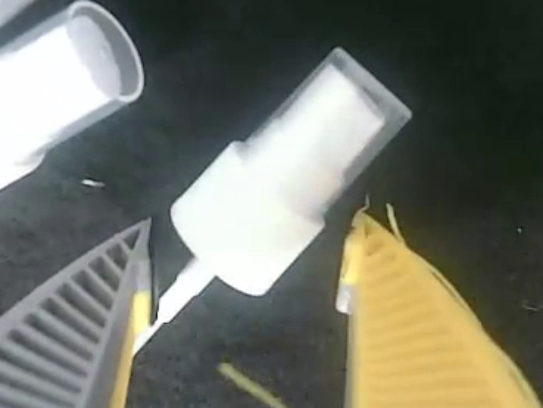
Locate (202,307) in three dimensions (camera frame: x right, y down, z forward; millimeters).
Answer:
(-15, 22, 148)

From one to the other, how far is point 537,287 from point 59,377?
9.6 centimetres

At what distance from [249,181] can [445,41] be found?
0.04 m

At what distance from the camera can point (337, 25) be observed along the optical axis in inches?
4.84

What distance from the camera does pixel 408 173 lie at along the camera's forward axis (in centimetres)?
13.3

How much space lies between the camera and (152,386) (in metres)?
0.16

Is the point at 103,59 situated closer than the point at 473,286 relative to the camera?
Yes

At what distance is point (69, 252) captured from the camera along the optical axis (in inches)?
5.66

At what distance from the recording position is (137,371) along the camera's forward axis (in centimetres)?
15.5

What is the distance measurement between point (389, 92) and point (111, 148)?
5.6 centimetres

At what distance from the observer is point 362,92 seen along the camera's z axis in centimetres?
11.4

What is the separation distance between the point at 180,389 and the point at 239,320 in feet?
0.08

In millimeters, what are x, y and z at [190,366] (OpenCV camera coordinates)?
(-18, 36, 154)

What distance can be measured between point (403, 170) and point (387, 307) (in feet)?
0.11

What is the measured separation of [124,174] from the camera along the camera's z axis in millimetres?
137

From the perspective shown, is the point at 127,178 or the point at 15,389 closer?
the point at 15,389

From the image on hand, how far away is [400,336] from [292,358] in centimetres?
5.3

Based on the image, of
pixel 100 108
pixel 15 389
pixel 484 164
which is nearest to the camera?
pixel 15 389

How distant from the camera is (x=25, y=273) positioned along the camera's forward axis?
0.15 m

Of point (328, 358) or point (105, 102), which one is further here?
point (328, 358)

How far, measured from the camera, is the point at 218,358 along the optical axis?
0.501ft

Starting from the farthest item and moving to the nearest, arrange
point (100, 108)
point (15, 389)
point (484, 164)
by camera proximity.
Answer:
point (484, 164) > point (100, 108) > point (15, 389)

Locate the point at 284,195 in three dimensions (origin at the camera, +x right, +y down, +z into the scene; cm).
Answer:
(0.2, -0.2, 11.5)
